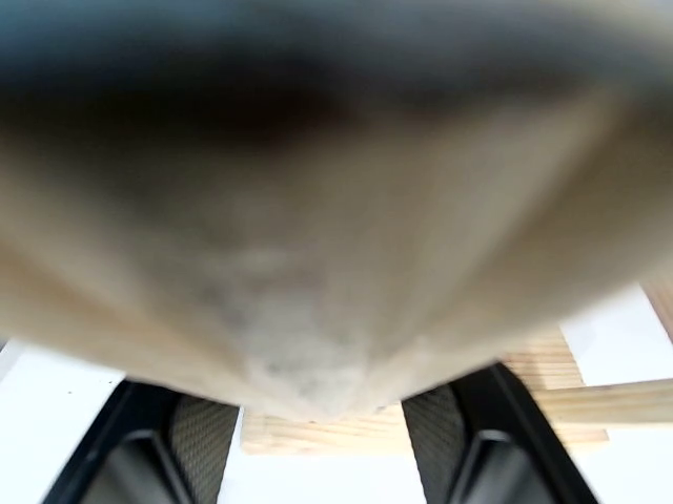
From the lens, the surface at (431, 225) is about 52 mm away.
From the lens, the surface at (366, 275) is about 55 mm away.
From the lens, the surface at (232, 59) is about 46 mm away.
